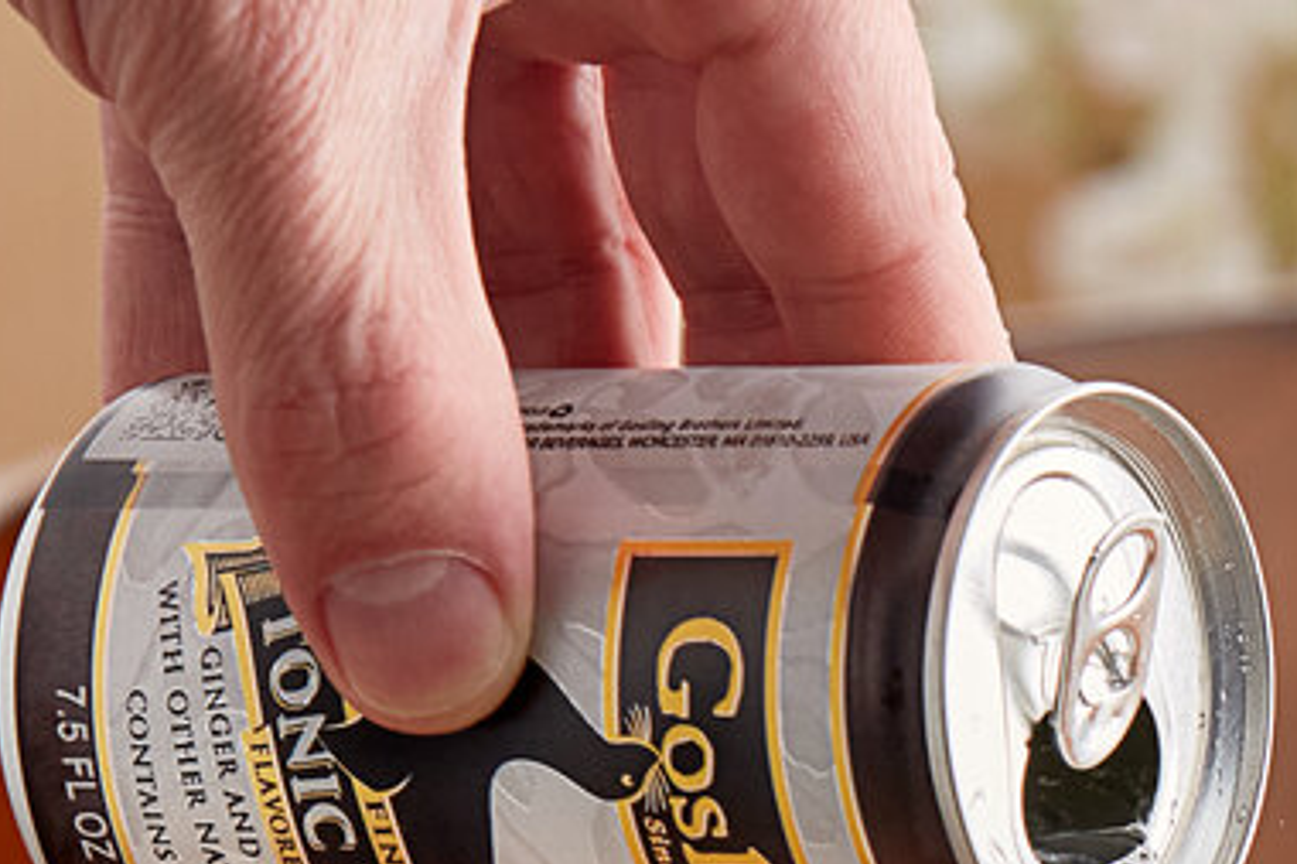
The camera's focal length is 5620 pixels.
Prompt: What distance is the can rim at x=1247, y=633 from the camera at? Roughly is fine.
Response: 52 cm

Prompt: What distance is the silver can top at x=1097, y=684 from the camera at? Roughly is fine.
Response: 50 cm

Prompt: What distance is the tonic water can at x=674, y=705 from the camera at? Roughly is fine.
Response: 48 cm

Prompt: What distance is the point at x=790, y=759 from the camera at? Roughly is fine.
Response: 48 cm

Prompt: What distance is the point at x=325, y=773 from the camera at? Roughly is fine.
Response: 50 cm

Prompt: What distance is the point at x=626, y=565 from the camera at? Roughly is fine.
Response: 49 cm

